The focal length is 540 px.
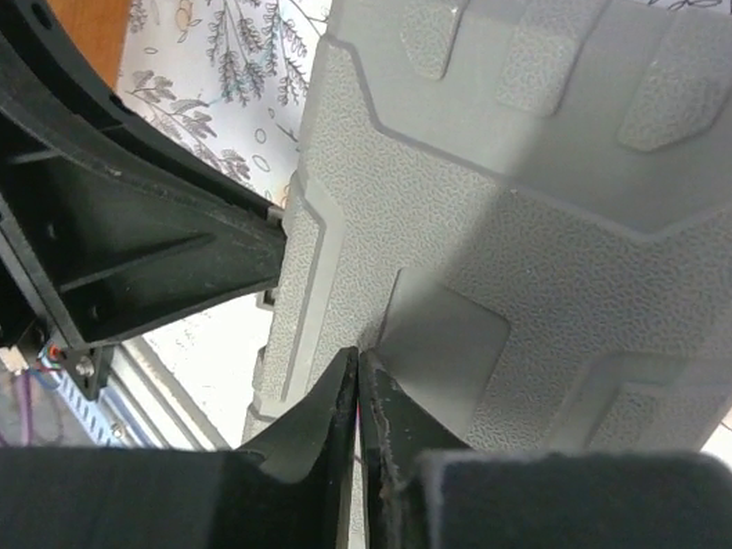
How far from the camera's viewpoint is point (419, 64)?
121mm

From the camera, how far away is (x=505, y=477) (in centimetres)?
3.2

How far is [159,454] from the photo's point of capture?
0.03 m

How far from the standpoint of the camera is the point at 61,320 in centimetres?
16.7

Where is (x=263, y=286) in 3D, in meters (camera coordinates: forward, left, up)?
(0.185, 0.035, -0.004)

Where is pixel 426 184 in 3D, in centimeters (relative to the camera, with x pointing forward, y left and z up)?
(12.7, -1.4, 2.1)

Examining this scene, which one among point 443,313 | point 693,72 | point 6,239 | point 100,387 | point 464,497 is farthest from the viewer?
point 100,387

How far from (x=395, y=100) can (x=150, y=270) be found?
0.10 meters

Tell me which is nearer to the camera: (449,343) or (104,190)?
(449,343)

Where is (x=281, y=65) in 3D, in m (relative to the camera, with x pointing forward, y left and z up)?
(0.214, 0.033, 0.082)

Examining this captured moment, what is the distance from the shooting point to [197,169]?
0.593ft

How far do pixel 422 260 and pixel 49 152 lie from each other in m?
0.11

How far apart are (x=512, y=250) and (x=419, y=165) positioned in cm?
2.9

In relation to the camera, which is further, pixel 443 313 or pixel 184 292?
pixel 184 292

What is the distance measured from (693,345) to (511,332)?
0.04 m

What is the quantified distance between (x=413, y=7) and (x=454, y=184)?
0.04 meters

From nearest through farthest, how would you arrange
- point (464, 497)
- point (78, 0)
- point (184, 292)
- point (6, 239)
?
1. point (464, 497)
2. point (6, 239)
3. point (184, 292)
4. point (78, 0)

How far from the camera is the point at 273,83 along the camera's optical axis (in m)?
0.22

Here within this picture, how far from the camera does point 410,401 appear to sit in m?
0.10

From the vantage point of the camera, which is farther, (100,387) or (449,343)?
(100,387)

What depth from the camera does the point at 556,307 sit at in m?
0.12

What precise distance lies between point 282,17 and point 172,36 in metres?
0.07

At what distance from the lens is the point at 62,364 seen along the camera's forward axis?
1.304 ft
